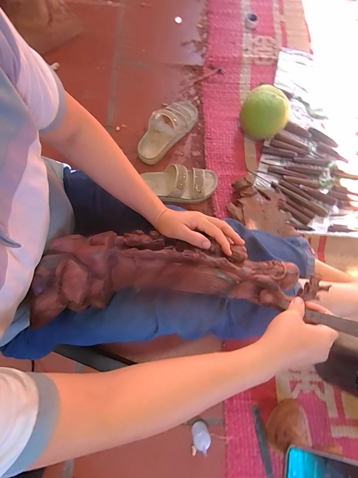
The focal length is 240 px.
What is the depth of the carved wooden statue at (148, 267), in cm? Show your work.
Edge pixels: (28, 294), (297, 267)
Actual span ≈ 44.2 cm
Span in pixels = √((297 − 28)² + (294 − 267)²) = 270 px
Distance from the camera = focal length × actual span / span in pixels = 240 × 44.2 / 270 = 39.3 cm
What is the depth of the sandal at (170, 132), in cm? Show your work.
Edge pixels: (138, 157), (193, 105)
Actual span ≈ 22.7 cm
Span in pixels = √((193 − 138)² + (157 − 105)²) = 76 px
Distance from the camera = focal length × actual span / span in pixels = 240 × 22.7 / 76 = 71.7 cm
